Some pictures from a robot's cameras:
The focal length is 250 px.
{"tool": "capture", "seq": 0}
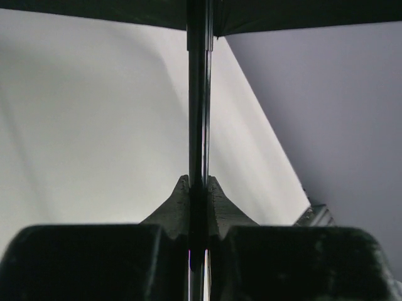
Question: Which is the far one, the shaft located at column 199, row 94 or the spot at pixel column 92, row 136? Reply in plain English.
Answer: The spot at pixel column 92, row 136 is more distant.

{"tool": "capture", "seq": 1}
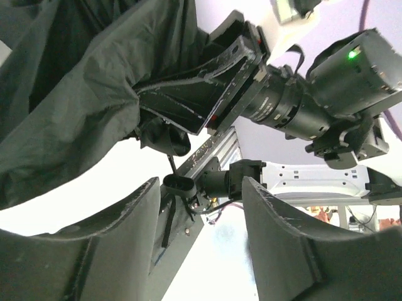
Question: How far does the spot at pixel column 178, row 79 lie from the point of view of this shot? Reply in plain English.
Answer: Around 211 mm.

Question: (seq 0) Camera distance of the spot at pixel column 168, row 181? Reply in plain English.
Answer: I'd say 453 mm.

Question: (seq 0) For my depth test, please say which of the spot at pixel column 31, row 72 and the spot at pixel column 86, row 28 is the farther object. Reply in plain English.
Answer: The farther one is the spot at pixel column 86, row 28.

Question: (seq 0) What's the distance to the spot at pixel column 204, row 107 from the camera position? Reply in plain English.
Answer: Maybe 100 mm.

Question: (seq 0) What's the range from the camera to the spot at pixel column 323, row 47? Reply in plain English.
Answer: About 672 mm from the camera.

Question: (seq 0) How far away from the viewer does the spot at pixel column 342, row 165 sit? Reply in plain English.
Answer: Approximately 716 mm.

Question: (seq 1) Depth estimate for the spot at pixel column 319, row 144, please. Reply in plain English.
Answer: It's about 283 mm away.

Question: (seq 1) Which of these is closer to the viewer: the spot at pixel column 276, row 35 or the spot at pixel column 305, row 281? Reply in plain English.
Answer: The spot at pixel column 305, row 281 is the nearer one.

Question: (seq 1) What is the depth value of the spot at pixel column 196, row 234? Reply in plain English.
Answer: It's about 534 mm away.

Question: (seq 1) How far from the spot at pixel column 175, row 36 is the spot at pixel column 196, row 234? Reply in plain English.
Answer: Close to 437 mm.

